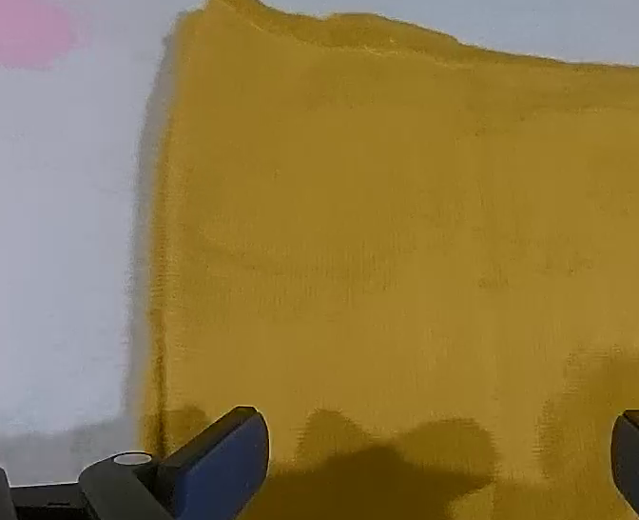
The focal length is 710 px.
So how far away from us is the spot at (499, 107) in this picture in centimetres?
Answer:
~24.9 cm
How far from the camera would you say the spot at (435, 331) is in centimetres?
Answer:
~19.1 cm
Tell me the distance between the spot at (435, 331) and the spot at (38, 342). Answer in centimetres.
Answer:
~11.0 cm
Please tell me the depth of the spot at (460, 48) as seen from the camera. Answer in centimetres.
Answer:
~27.0 cm
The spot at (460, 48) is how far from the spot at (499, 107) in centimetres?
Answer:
~3.7 cm
